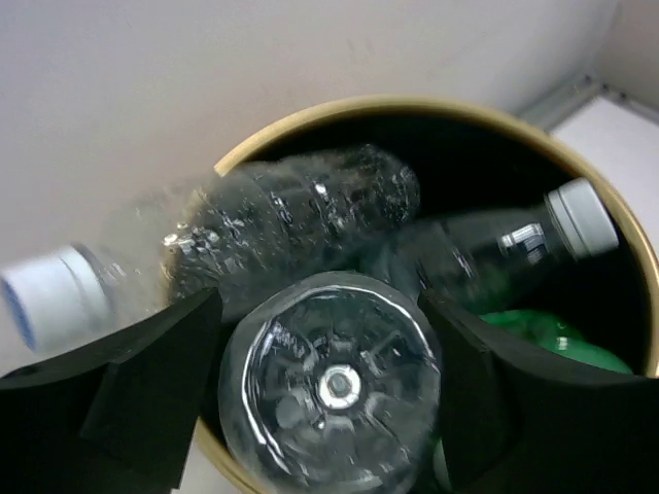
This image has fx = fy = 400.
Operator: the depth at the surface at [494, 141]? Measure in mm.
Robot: 228 mm.
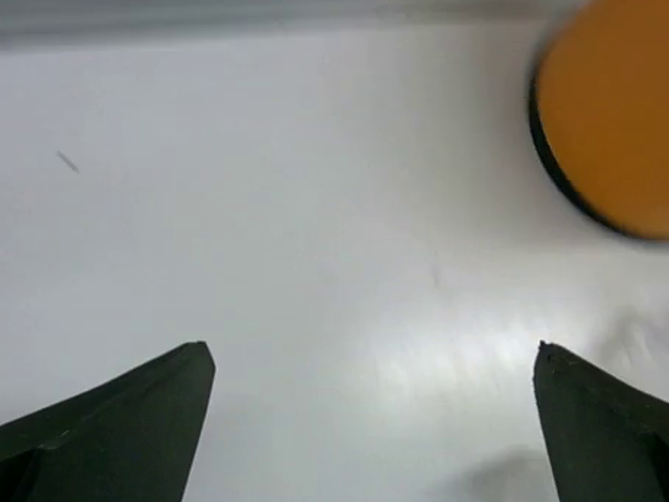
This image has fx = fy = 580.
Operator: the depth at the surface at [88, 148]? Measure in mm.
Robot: 428 mm.
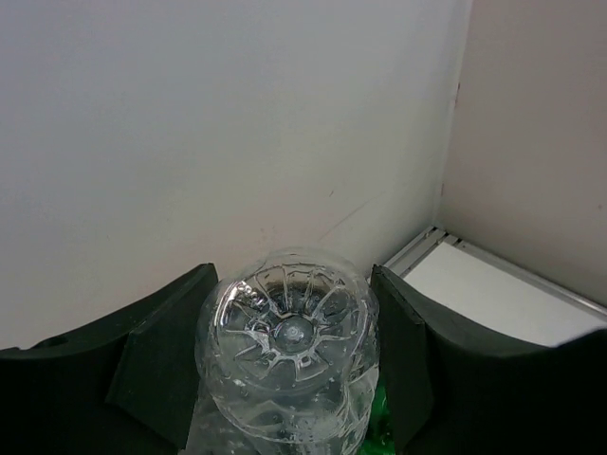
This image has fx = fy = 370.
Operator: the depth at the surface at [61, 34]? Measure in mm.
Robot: 258 mm.
